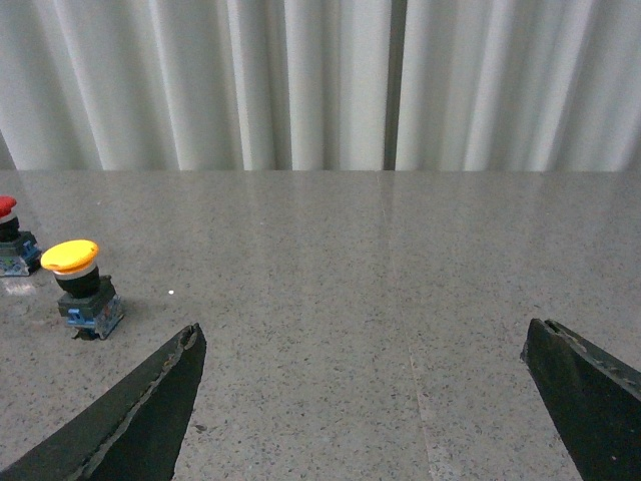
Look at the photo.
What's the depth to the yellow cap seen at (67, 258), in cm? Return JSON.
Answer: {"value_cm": 28.3}
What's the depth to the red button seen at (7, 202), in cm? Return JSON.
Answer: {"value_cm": 37.8}
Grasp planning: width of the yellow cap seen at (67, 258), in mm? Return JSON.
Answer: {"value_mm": 38}
